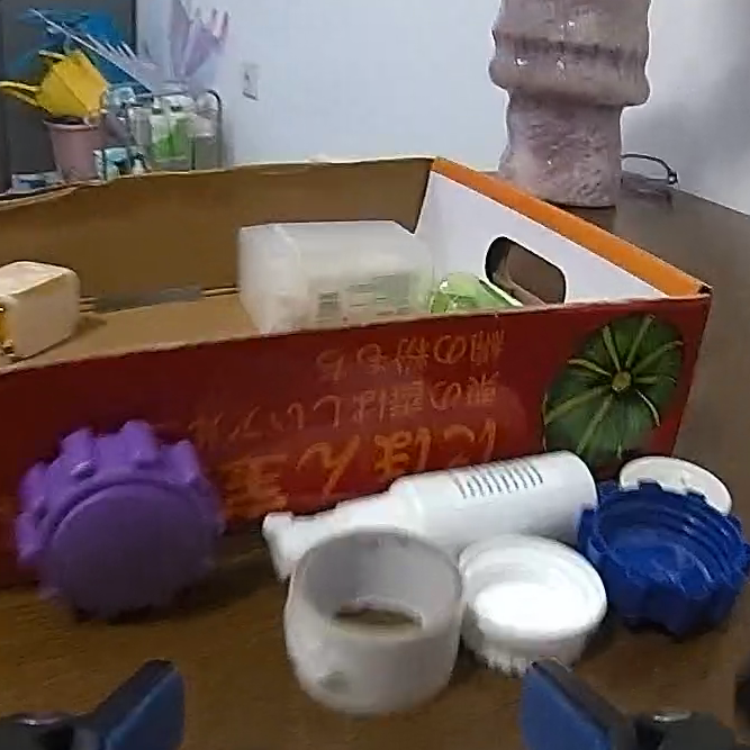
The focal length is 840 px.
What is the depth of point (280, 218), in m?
0.428
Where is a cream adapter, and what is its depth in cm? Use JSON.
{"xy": [19, 310], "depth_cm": 35.1}
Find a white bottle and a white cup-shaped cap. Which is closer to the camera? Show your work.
White bottle: at (460, 497), depth ≈ 23.5 cm
White cup-shaped cap: at (371, 638), depth ≈ 18.5 cm
Compare the depths: 18.5 < 23.5
Closer to the camera: white cup-shaped cap
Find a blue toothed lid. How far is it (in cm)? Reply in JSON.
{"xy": [668, 552], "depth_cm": 23.3}
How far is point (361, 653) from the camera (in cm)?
18.8
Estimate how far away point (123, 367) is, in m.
0.205
